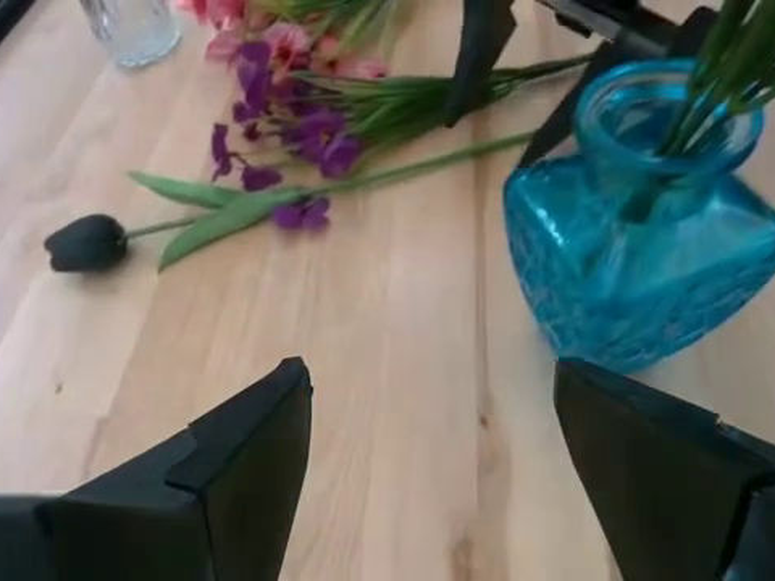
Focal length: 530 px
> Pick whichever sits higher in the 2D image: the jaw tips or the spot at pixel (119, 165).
The spot at pixel (119, 165) is higher in the 2D image.
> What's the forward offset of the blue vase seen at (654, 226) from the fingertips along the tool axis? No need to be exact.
It's 5 centimetres.
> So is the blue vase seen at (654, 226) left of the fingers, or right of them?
Right for the blue vase seen at (654, 226).
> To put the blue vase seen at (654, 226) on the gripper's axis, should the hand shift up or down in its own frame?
Go up.
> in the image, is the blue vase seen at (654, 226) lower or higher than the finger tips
The blue vase seen at (654, 226) is higher in the image.
